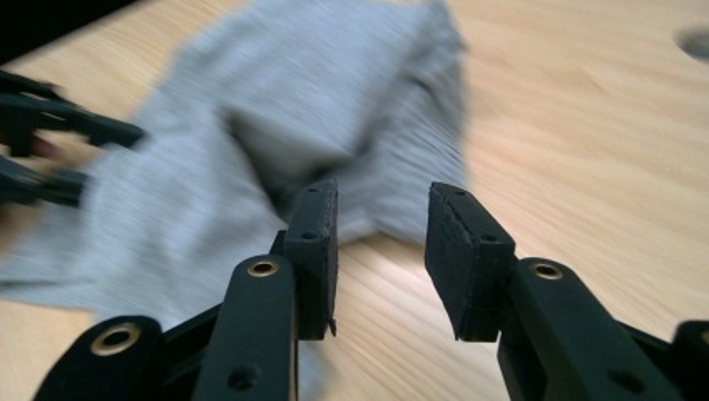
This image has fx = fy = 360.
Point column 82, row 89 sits 335 mm from the camera.
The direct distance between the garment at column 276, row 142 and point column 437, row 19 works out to 116 mm.
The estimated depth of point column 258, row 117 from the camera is 199 mm.
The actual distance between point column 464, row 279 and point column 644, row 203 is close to 171 mm.
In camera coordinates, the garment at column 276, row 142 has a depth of 197 mm.
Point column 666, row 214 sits 185 mm from the camera.
